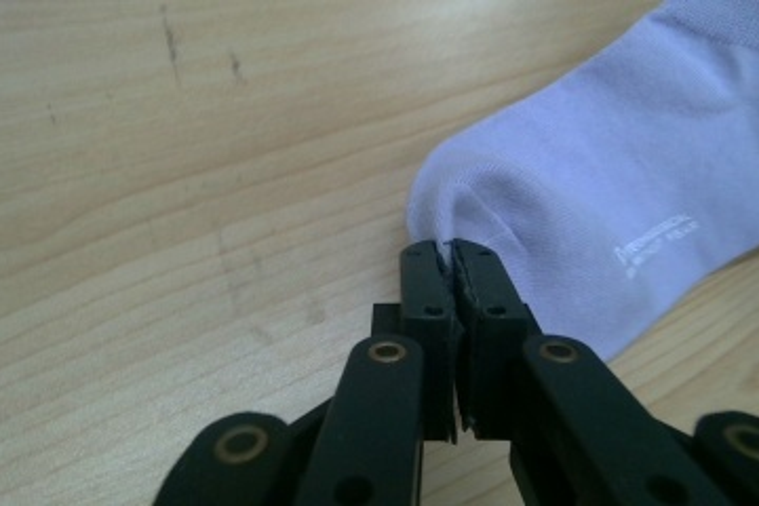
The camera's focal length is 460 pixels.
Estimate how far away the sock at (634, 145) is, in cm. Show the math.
Real span ≈ 8.4 cm
Opposite edges: (584, 66), (712, 269)
Span in the image = √((712 − 584)² + (269 − 66)²) = 240 px
Depth = focal length × real span / span in the image = 460 × 8.4 / 240 = 16.1 cm
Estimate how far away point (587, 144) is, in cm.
16.3
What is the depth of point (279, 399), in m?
0.125
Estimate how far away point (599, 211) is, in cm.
14.7
